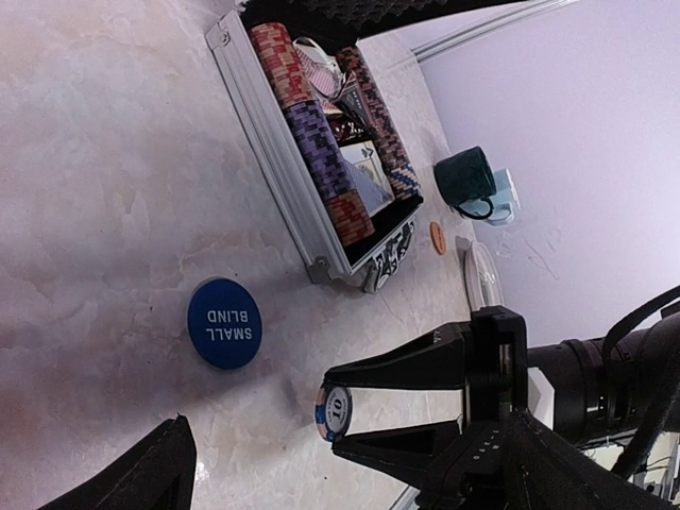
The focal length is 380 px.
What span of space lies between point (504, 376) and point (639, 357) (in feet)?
0.23

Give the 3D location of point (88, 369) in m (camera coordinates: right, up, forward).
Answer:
(-0.104, -0.047, 0.126)

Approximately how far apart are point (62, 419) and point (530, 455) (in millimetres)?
161

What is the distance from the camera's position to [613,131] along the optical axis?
2.086 ft

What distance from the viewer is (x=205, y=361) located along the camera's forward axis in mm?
177

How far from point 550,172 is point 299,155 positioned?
70.0 centimetres

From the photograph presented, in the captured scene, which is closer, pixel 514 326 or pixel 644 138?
pixel 514 326

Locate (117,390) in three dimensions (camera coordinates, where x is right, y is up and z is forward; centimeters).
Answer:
(-9.6, -5.8, 13.5)

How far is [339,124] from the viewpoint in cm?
32.2

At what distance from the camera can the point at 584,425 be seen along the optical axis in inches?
5.64

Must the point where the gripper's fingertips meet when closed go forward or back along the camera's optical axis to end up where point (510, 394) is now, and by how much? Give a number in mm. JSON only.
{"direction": "forward", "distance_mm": 58}

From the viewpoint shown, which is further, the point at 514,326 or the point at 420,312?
the point at 420,312

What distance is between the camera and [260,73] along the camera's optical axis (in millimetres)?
224

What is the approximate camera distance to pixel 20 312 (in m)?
0.11

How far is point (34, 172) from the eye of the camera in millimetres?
122

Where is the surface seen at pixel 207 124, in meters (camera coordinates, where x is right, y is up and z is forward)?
(-0.085, 0.083, 0.219)

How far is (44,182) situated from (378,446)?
217 millimetres

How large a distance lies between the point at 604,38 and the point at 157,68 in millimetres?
920

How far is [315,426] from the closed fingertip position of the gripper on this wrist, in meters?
0.15

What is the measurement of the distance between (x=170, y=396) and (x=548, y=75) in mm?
916

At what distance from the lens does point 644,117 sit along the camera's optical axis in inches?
23.24

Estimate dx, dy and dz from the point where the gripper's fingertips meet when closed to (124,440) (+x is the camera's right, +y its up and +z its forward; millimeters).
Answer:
(-94, -28, 35)

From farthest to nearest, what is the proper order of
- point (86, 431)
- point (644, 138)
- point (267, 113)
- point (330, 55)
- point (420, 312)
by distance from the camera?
point (644, 138)
point (420, 312)
point (330, 55)
point (267, 113)
point (86, 431)

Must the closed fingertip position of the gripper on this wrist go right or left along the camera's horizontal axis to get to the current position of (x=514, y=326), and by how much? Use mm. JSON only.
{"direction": "right", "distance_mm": 77}

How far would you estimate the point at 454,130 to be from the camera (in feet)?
2.75

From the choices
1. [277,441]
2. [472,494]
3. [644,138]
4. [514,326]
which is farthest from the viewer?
[644,138]

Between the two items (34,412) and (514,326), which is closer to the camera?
(34,412)
